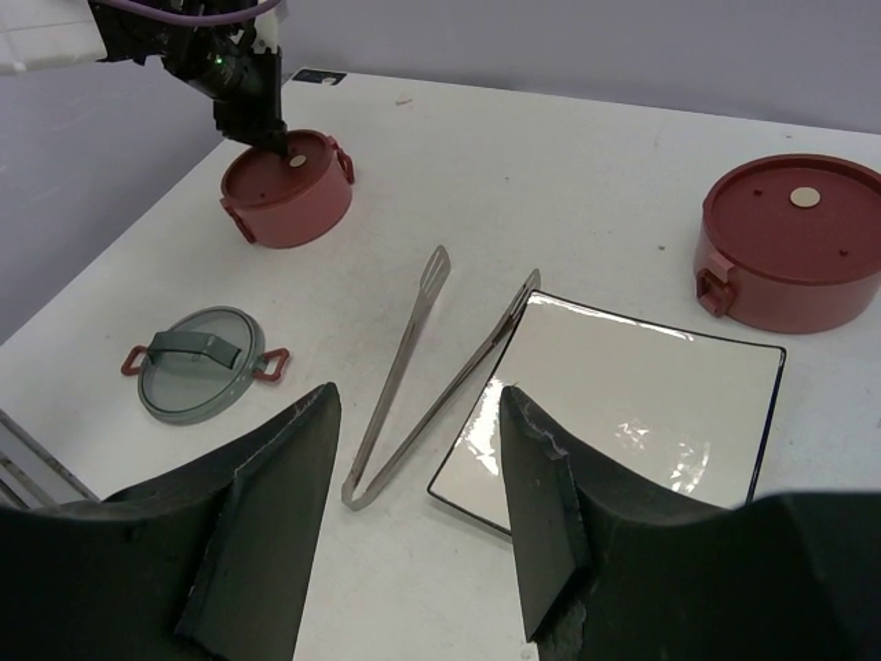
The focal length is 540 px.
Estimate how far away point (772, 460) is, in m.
0.40
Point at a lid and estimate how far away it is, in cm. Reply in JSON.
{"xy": [796, 216], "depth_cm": 43.6}
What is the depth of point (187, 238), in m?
0.74
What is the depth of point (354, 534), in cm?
44.2
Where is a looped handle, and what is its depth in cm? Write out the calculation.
Location: (282, 354)
Opposite edges: (264, 380), (278, 348)
Apparent size = √((278 − 264)² + (380 − 348)²) = 35 px
True size ≈ 3.6 cm
Distance = focal length × true size ÷ apparent size = 540 × 3.6 ÷ 35 = 55.5 cm
